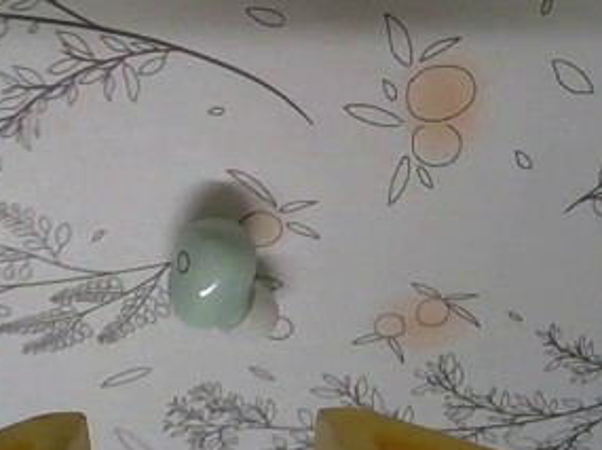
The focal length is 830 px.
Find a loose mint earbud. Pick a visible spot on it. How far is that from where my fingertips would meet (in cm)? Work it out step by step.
Where the fingertips would meet: pixel (204, 448), depth ~ 9.3 cm
Loose mint earbud: pixel (210, 273), depth ~ 14.9 cm
Forward = object depth - fingertip depth = 14.9 - 9.3 = 5.6 cm
Right of the fingertips ~ 0.2 cm
Down from the fingertips ~ -1.1 cm
Straight-line distance = sqrt(forward**2 + right**2 + down**2) = sqrt(5.6**2 + 0.2**2 + (-1.1)**2) = 5.7 cm
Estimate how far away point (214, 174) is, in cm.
15.8
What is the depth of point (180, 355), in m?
0.171
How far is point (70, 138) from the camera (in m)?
0.155
